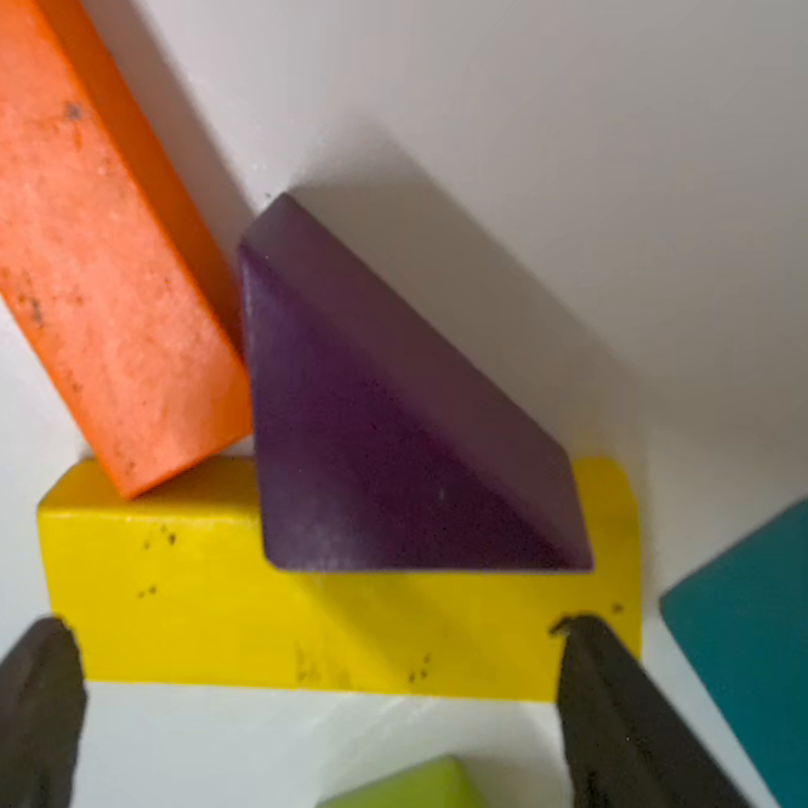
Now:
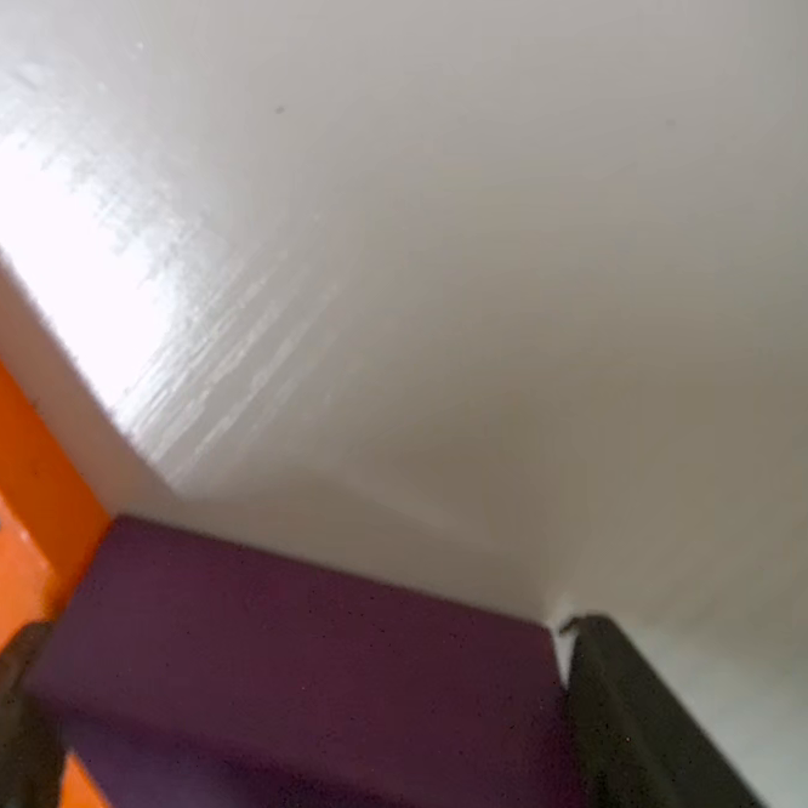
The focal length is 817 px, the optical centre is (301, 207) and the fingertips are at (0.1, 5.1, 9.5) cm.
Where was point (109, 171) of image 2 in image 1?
out of view
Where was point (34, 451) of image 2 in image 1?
[113, 83]
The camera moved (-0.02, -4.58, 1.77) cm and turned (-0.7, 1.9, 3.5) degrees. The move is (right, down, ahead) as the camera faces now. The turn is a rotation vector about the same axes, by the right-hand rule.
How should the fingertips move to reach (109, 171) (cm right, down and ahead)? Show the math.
Match in image 1: out of view, so can't triangulate
Depth by eye ≈ 9.9 cm
Right of the camera = (x - centre x) · depth / focal length = (109 - 301) · 9.9 / 817 = -2.3 cm
Down from the camera = (y - centre y) · depth / focal length = (171 - 207) · 9.9 / 817 = -0.4 cm
From the fingertips = (right, down, depth) - fingertips = (-2.3, -0.4, 9.9) - (0.1, 5.1, 9.5) = (-2.4, -5.5, 0.4) cm
If I closed now, would that point be between the fingertips? no
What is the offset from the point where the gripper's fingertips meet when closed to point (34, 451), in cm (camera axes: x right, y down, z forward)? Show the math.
Match in image 1: (113, 83)
Lens distortion: small
Without the rotation = (113, 83) rotated by (0.7, -1.9, -3.5) degrees = (76, 84)
Disparity in y = 84 - 451 = -367 px
Pixels from centre = 84 - 207 = -123 px
Depth = (focal length · move down - pixels from centre · move ahead) / disparity = (817 · (-4.58) - (-123) · 1.77) / (-367) = (-3741.86 - (-217.71)) / (-367) = -3524.15 / (-367) = 9.6 cm
Right of the camera ≈ -3.1 cm
Down from the camera ≈ 2.7 cm
From the fingertips = (right, down, depth) - fingertips = (-3.1, 2.7, 9.6) - (0.1, 5.1, 9.5) = (-3.2, -2.4, 0.1) cm
If I closed now, would that point be between the fingertips? no
